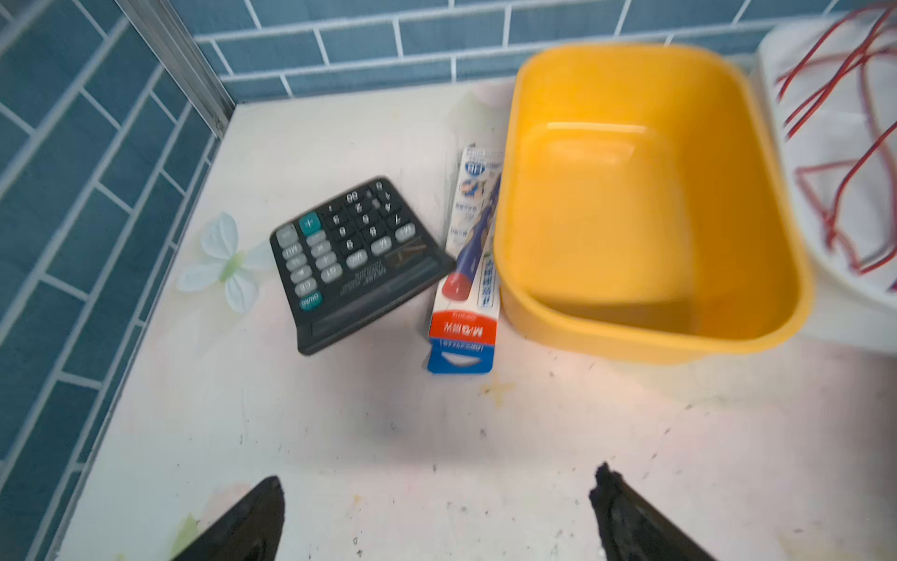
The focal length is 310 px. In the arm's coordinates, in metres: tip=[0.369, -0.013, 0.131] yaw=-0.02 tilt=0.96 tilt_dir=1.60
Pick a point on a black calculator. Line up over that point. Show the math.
Black calculator: at (354, 262)
Going straight down, the gripper lands at: (445, 488)
Error right in the image ≈ -0.067 m
Error up in the image ≈ 0.144 m
Image right, in the arm's axes = (cos(yaw), sin(yaw)) = (cos(-0.02), sin(-0.02)) = (1.000, -0.020)
Image up, in the arm's axes = (-sin(yaw), cos(yaw)) = (0.020, 1.000)
Move = error right × image right + error up × image up = -0.067 × (1.000, -0.020) + 0.144 × (0.020, 1.000) = (-0.064, 0.145) m
Goal = tip + move = (0.369, -0.013) + (-0.064, 0.145) = (0.305, 0.132) m
Length of the move = √((-0.064)² + 0.145²) = 0.158 m
Lined up before the move (within 0.02 m)? 0.158 ≥ 0.02, so no
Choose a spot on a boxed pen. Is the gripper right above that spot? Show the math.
Boxed pen: at (473, 291)
Going straight down, the gripper lands at: (445, 488)
Error right in the image ≈ 0.024 m
Error up in the image ≈ 0.119 m
Image right, in the arm's axes = (cos(yaw), sin(yaw)) = (cos(-0.02), sin(-0.02)) = (1.000, -0.020)
Image up, in the arm's axes = (-sin(yaw), cos(yaw)) = (0.020, 1.000)
Move = error right × image right + error up × image up = 0.024 × (1.000, -0.020) + 0.119 × (0.020, 1.000) = (0.026, 0.119) m
Goal = tip + move = (0.369, -0.013) + (0.026, 0.119) = (0.395, 0.106) m
Length of the move = √(0.026² + 0.119²) = 0.122 m
Lined up (within 0.02 m)? 0.122 ≥ 0.02, so no
